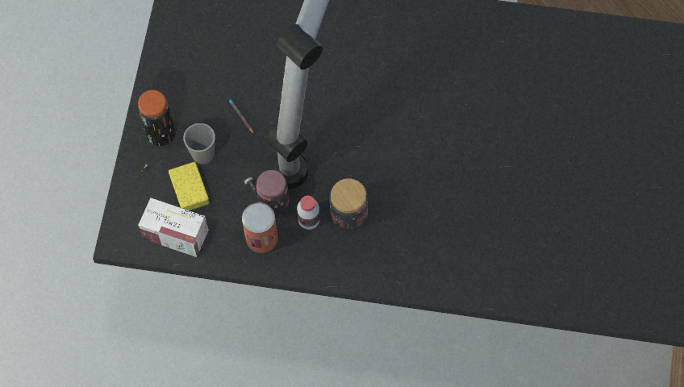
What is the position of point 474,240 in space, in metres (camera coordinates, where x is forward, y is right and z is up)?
(3.056, 0.275, -0.098)

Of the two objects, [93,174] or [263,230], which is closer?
[263,230]

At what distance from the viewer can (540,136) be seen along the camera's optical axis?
3.15m

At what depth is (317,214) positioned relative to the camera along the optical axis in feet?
9.92

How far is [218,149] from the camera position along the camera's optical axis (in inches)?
123.87

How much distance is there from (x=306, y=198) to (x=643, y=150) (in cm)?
73.4

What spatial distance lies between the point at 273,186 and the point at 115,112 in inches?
50.70

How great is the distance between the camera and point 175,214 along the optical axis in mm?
3002

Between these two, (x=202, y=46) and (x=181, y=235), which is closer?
(x=181, y=235)

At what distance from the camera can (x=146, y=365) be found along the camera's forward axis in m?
3.87

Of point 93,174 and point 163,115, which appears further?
point 93,174

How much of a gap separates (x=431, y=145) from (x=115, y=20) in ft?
4.86

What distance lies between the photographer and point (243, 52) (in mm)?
3239

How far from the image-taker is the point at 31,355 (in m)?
3.89

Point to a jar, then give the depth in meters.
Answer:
(156, 118), 3.027 meters

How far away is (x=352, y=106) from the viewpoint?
3.18 m

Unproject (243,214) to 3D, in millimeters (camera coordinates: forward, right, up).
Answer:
(2954, -197, -43)

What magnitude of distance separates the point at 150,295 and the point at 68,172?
0.44m
